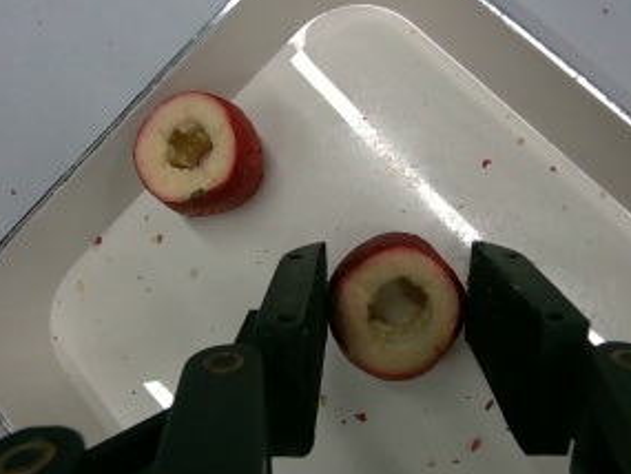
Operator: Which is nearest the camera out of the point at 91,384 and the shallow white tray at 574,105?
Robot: The shallow white tray at 574,105.
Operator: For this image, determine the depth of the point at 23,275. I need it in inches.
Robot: 5 inches.
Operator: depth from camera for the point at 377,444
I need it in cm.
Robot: 11 centimeters.
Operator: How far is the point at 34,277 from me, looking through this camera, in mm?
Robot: 137 millimeters.
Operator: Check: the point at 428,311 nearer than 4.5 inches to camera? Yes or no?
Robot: Yes.
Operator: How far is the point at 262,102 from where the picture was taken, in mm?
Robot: 132 millimeters.
